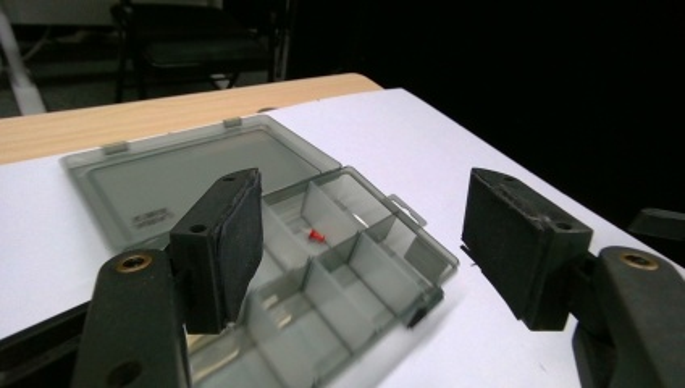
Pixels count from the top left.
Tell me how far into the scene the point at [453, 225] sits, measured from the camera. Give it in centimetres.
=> 36.8 cm.
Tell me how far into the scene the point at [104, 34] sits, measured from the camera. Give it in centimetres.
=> 173.0 cm.
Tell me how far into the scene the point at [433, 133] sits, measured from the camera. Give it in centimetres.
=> 51.4 cm.
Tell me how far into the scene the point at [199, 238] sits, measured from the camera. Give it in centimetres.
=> 7.3 cm.
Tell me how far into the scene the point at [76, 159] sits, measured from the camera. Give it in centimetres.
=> 29.1 cm.
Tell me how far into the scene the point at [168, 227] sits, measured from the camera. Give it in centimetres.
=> 25.2 cm.
